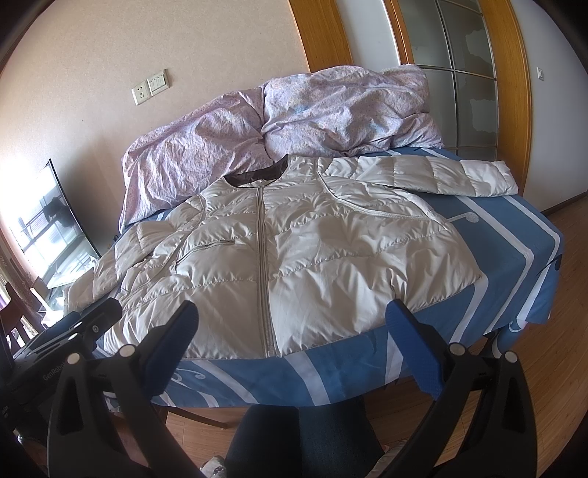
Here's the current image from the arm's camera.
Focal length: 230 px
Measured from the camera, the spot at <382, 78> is 545 mm away.
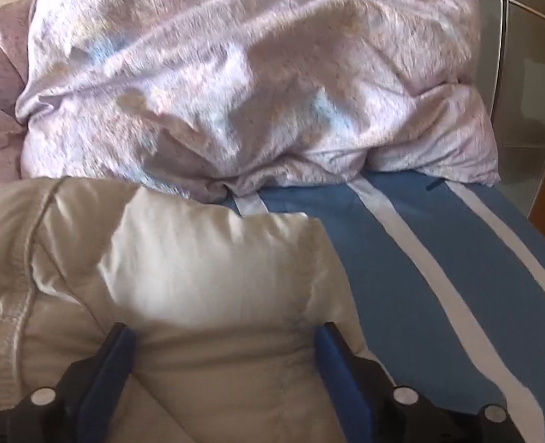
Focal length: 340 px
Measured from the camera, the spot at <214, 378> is 103 mm away.
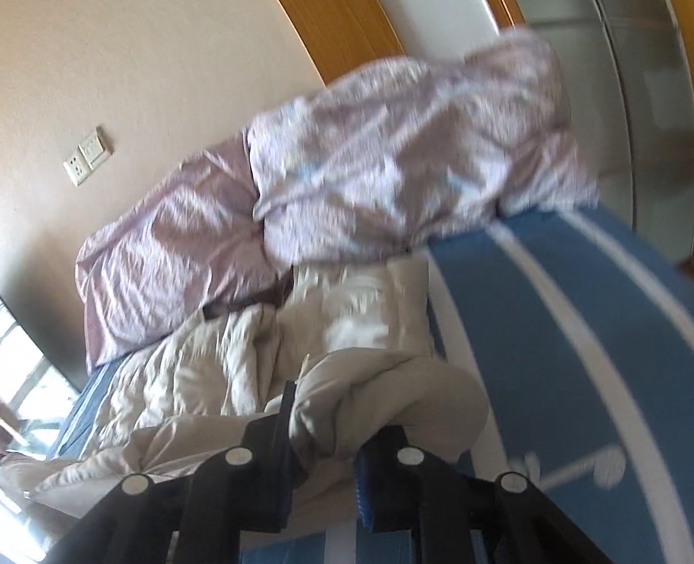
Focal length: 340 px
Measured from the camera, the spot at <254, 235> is 606 mm away.
